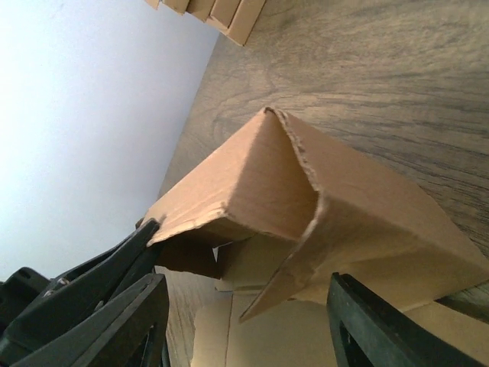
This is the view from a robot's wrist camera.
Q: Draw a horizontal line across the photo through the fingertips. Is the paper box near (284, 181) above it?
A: Yes.
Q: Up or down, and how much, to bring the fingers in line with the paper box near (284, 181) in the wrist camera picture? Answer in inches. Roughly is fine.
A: Offset is 1 inch up.
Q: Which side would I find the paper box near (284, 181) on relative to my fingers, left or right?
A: Right, judging by the image.
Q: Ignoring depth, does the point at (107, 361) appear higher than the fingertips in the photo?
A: No.
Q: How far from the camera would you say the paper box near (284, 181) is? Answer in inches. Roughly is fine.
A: 4 inches.
